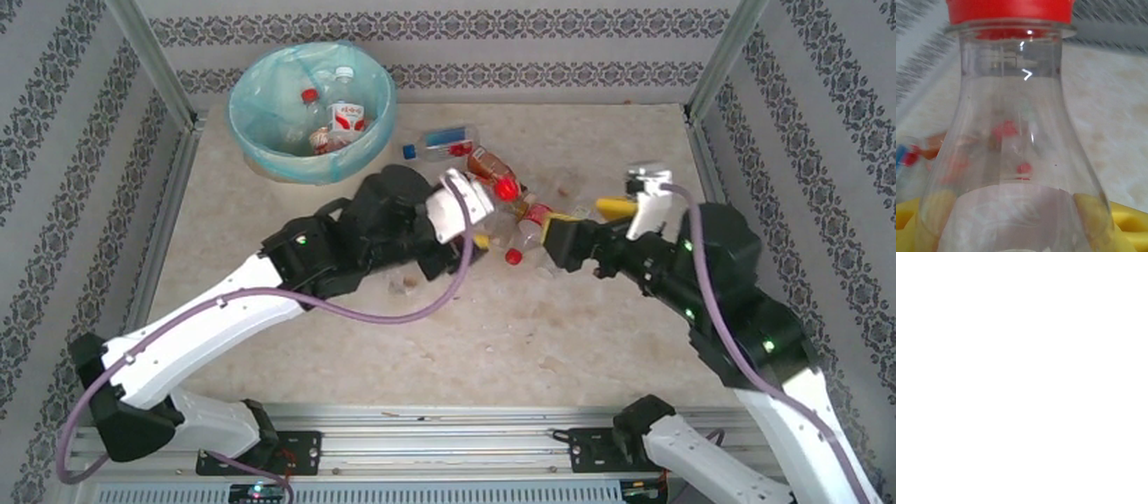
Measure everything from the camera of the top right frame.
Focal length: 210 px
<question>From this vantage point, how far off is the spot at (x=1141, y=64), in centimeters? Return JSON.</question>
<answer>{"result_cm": 53.8}</answer>
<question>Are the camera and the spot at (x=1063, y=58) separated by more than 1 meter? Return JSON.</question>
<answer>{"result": false}</answer>
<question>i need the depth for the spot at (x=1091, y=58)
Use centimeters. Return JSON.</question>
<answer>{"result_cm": 58.4}</answer>
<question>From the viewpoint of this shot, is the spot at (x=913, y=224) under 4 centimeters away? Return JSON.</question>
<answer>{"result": false}</answer>
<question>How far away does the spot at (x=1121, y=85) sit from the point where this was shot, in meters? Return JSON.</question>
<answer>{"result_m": 0.515}</answer>
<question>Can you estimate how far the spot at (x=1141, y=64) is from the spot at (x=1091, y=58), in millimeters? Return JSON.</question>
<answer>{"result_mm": 123}</answer>
